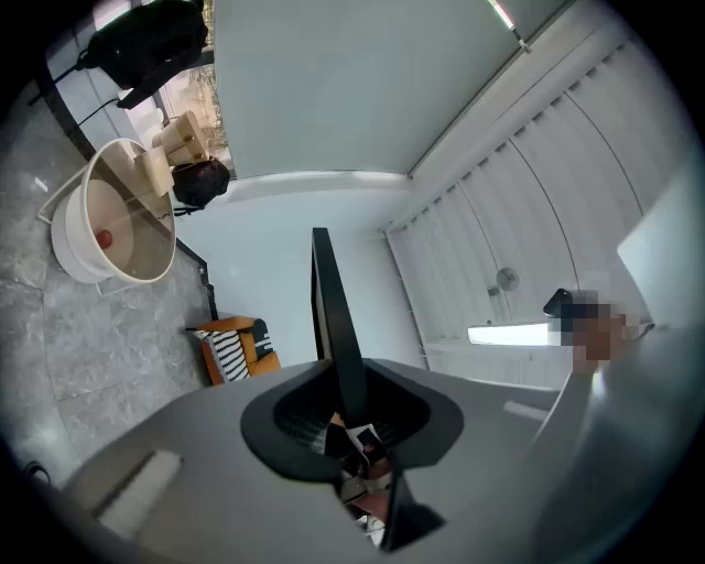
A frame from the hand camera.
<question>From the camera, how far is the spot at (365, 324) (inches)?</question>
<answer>Around 88.7 in</answer>
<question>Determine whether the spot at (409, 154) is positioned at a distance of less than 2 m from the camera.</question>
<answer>Yes</answer>
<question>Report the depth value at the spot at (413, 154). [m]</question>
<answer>Around 1.415 m</answer>
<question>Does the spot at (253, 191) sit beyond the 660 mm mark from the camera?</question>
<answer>Yes</answer>
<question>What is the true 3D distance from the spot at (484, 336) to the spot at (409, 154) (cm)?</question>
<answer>Around 197.0 cm</answer>
